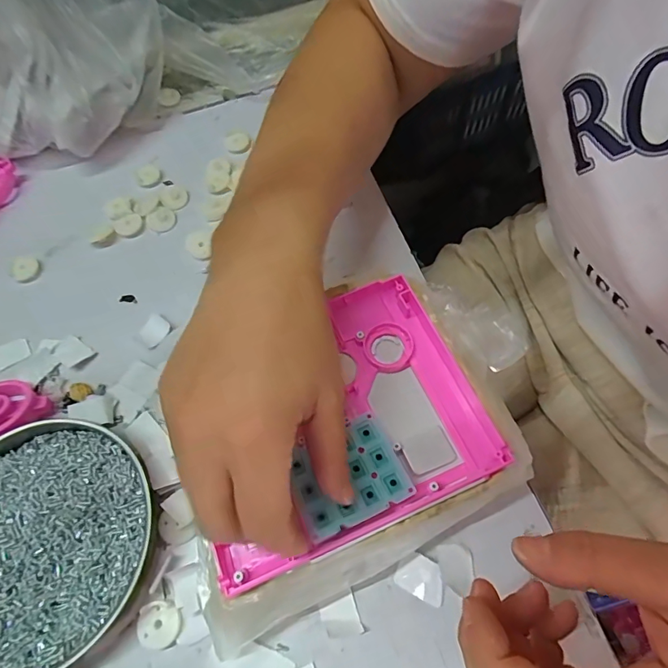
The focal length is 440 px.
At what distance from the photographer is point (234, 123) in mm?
450

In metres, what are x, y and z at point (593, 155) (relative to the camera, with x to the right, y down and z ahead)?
(0.121, -0.083, 0.206)

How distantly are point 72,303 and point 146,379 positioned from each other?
0.099 m

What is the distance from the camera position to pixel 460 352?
275mm

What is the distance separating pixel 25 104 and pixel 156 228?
0.153 m

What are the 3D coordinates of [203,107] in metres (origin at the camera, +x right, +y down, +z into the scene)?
(-0.135, -0.234, 0.457)

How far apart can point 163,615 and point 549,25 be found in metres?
0.362

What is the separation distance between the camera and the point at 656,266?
0.663 feet

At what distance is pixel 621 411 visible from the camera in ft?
1.098

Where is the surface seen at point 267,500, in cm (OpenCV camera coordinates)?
(-2.6, 6.6, 17.5)

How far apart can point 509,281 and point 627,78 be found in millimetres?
224

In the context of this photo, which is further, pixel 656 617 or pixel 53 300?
pixel 53 300

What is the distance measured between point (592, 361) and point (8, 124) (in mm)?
533

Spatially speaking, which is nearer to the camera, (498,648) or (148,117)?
(498,648)

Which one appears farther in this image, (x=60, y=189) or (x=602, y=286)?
(x=60, y=189)

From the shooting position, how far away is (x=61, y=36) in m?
0.380

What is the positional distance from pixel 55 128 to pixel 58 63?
57mm

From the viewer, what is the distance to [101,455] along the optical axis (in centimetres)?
27.1

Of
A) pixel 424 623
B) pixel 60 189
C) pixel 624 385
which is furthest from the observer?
pixel 60 189

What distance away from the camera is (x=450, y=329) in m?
0.280

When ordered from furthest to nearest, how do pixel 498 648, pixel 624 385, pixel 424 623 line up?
pixel 624 385, pixel 424 623, pixel 498 648

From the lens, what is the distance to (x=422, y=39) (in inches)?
10.28

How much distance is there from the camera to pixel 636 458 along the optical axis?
339 millimetres
